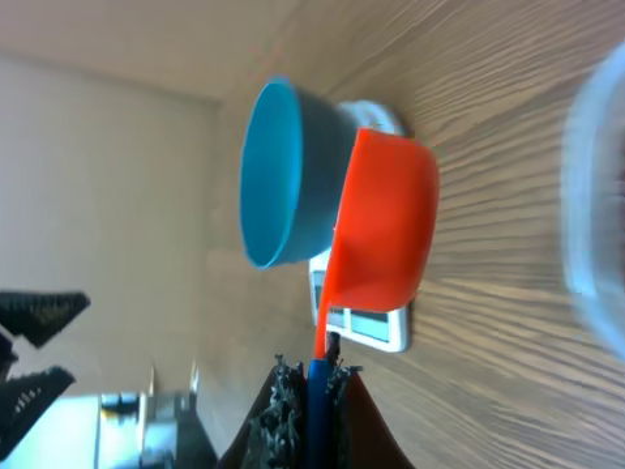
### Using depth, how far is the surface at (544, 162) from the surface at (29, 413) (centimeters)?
40.0 centimeters

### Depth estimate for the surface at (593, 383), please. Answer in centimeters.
20.6 centimeters

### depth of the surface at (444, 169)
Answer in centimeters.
31.7 centimeters

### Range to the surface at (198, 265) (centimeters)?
114.4 centimeters

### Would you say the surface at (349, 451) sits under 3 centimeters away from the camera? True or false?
False

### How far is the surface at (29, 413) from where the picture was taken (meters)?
0.325 meters

